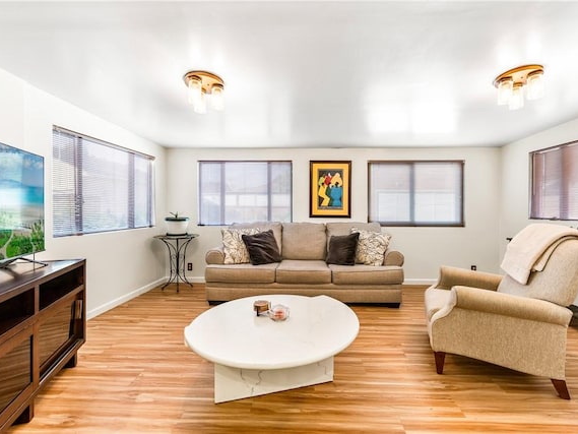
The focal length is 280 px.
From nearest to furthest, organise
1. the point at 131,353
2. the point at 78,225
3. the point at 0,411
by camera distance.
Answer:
1. the point at 0,411
2. the point at 131,353
3. the point at 78,225

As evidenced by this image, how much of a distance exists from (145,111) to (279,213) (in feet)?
7.46

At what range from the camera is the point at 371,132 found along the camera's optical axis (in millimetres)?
3460

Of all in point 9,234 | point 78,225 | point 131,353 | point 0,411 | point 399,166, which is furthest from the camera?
point 399,166

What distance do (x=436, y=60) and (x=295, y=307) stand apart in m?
1.98

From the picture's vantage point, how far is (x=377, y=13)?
139 cm

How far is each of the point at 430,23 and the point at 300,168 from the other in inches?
117

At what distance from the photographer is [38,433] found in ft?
4.92

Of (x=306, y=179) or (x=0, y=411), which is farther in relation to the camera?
(x=306, y=179)

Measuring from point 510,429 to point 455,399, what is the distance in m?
0.28

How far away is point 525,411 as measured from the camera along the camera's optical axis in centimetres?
158

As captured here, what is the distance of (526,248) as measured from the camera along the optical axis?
205 cm

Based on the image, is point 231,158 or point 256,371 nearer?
point 256,371

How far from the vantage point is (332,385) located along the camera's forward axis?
1830 mm

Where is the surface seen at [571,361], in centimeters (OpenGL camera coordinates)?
(216, -110, -208)

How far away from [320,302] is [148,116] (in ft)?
8.34

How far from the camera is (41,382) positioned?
65.1 inches

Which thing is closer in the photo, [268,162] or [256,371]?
[256,371]

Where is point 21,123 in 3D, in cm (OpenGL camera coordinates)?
(-210, 74, -230)

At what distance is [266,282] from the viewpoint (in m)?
3.34

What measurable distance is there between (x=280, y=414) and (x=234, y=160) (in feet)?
11.7

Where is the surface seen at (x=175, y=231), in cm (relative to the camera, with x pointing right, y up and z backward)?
(-158, -20, -400)

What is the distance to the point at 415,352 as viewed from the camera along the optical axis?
2252 mm
